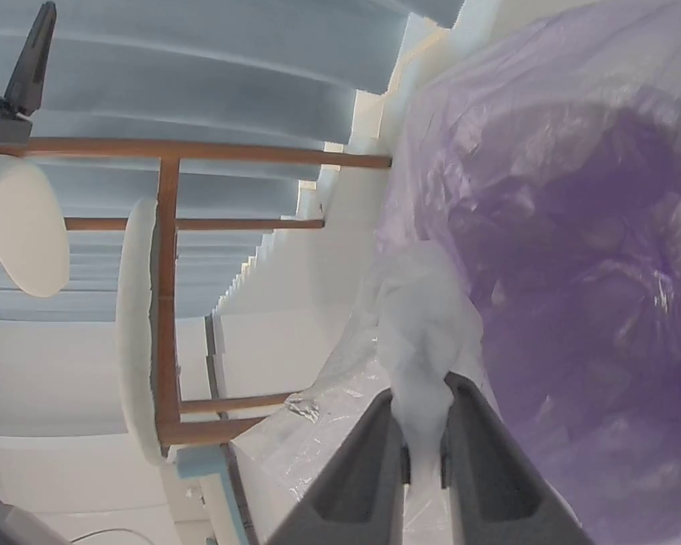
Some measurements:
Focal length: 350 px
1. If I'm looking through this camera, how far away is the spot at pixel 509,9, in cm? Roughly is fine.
35 cm.
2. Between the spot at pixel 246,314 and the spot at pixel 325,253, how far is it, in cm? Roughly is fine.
124 cm.
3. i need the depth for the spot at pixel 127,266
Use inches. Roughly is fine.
17 in.
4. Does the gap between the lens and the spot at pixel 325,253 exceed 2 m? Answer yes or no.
No.
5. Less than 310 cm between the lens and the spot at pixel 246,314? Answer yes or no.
Yes.
